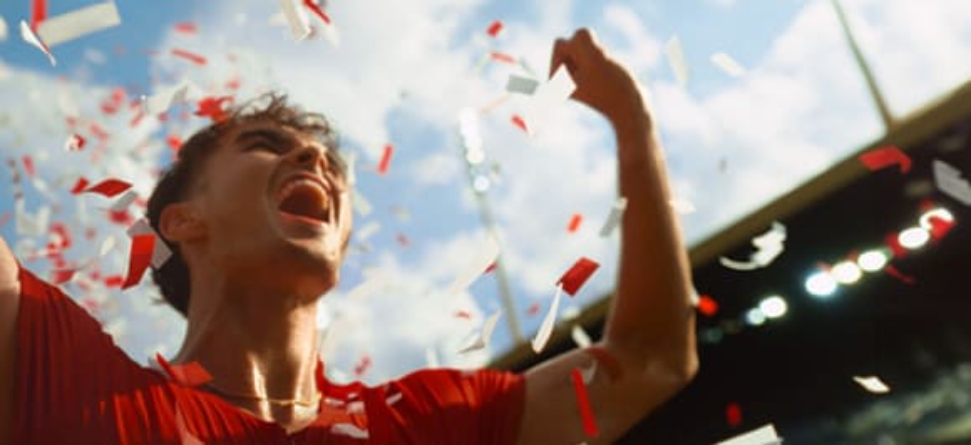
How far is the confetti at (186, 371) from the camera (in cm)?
178.4
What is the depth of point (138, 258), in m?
1.937
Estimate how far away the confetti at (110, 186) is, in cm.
214.3
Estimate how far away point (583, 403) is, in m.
1.898
